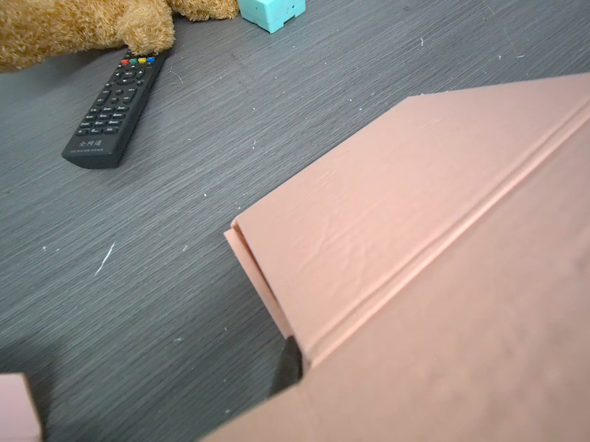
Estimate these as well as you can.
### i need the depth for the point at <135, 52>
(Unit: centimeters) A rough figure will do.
26 cm or so.

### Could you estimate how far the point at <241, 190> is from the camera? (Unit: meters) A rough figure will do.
Estimated at 0.20 m.

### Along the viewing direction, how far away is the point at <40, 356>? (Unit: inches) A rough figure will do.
Looks like 7 in.

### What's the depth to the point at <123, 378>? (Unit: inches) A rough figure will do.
6 in, roughly.

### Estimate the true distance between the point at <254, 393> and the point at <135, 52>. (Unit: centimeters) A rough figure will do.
That's roughly 32 cm.

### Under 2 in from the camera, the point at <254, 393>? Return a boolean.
false

